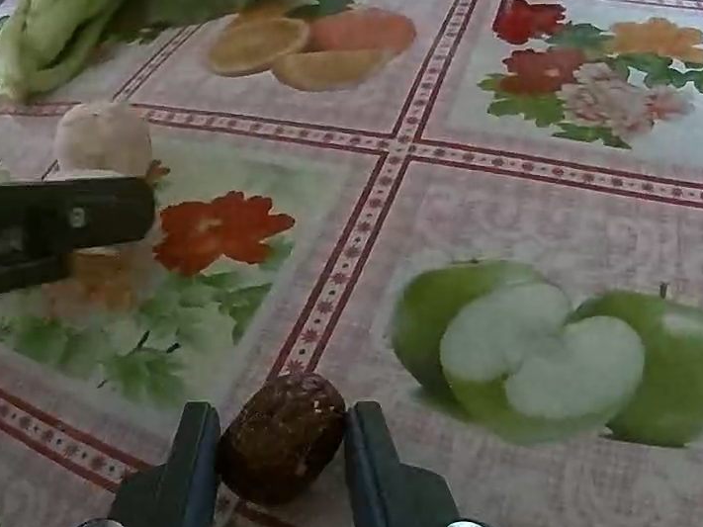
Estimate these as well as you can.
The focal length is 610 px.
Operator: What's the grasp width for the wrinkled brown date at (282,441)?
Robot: approximately 0.020 m
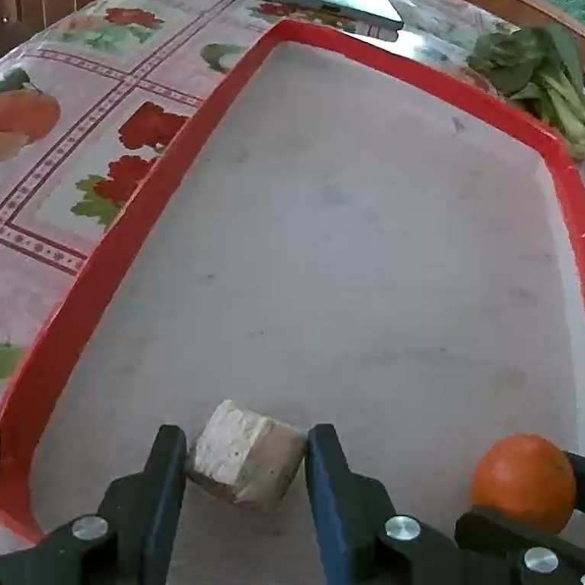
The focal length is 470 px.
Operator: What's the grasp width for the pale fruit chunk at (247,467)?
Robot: approximately 0.025 m
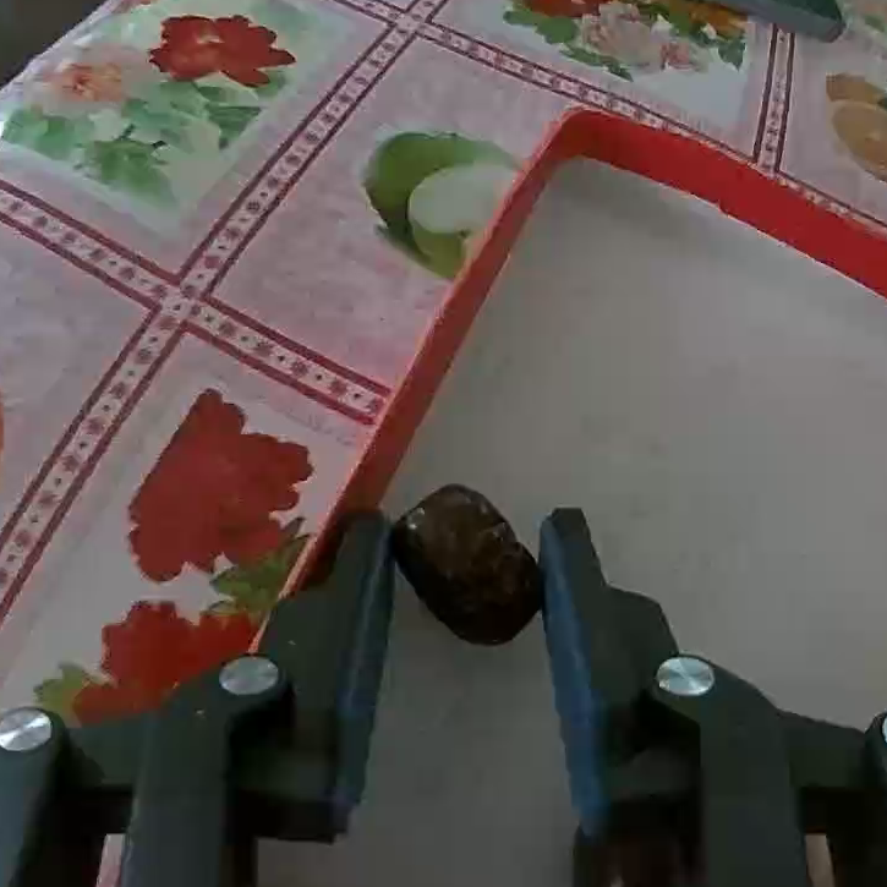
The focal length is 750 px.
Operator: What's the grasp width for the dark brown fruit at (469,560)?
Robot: approximately 0.019 m
